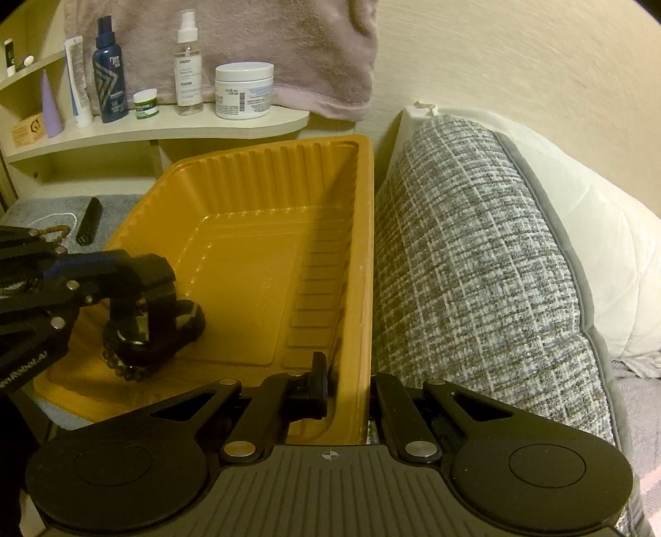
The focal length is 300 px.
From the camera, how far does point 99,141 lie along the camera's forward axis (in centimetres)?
25.4

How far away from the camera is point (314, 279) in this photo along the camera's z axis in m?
0.23

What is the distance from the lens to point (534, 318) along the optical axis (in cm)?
13.4

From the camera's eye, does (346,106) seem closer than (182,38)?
No

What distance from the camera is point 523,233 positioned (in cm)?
15.4

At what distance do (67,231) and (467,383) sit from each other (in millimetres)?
417

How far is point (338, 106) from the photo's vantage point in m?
0.31

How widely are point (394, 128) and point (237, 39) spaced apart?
0.23m

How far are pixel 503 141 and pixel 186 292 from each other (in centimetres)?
27.6

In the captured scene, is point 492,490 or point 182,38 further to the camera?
point 182,38

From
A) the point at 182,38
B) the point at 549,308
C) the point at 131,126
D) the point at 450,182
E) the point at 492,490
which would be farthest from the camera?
the point at 131,126

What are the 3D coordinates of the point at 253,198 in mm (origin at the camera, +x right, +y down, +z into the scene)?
(-74, -83, 283)

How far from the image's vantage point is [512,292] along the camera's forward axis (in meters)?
0.14

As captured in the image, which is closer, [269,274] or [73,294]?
[73,294]

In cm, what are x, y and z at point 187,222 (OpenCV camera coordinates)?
(-13.8, -6.0, 27.3)

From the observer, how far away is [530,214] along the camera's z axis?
0.16 m

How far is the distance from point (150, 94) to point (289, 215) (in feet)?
0.76

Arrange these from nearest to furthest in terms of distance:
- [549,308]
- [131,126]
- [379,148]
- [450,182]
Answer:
[549,308], [450,182], [131,126], [379,148]

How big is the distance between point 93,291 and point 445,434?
0.17m

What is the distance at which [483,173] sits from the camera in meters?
0.18

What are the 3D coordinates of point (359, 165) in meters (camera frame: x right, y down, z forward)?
(0.021, -0.087, 0.212)

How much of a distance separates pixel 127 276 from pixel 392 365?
16.7 centimetres

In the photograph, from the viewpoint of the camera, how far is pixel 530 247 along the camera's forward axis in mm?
149
